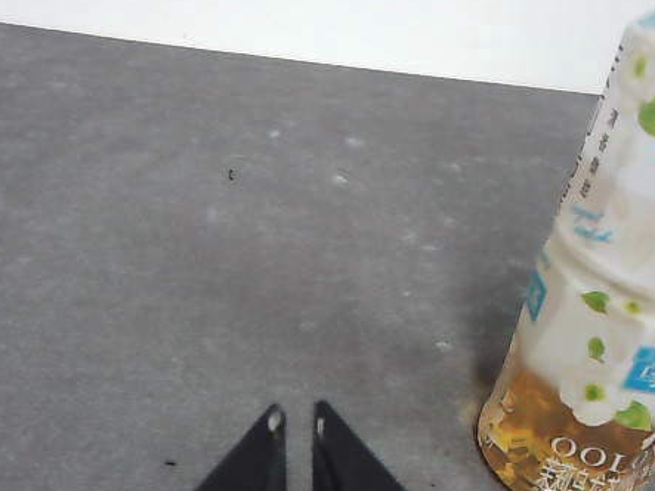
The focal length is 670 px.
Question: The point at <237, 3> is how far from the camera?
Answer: 673 mm

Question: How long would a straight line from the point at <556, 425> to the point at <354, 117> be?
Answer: 392 mm

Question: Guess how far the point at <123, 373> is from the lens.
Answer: 289 mm

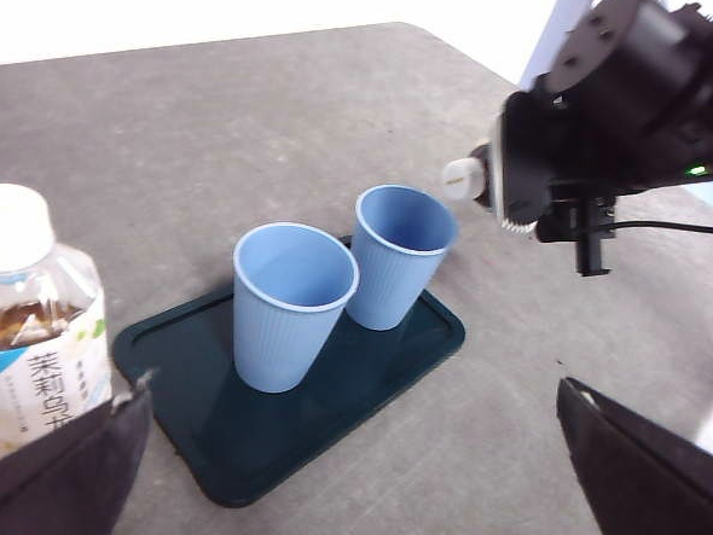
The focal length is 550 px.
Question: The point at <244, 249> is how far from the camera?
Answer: 365 mm

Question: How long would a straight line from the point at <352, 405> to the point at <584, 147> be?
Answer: 246 mm

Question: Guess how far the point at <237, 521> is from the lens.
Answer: 347 mm

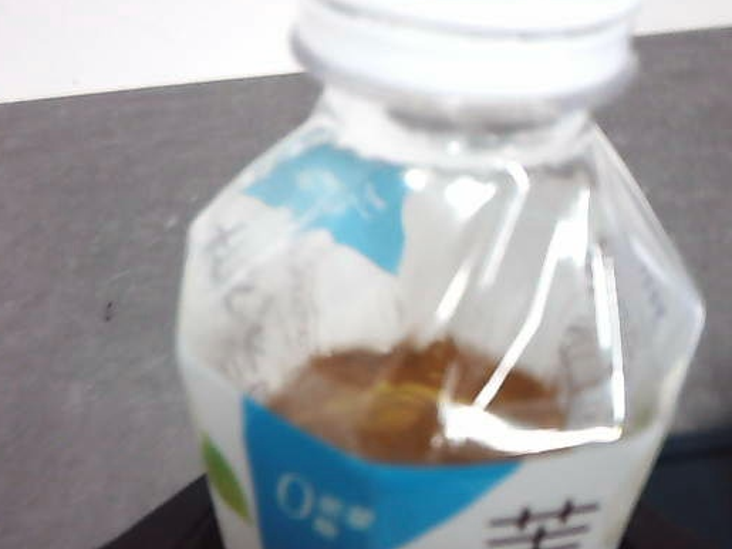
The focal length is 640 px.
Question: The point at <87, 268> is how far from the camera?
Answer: 434 mm

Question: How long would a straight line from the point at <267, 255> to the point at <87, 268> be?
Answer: 211 mm

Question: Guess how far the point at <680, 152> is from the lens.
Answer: 482 mm

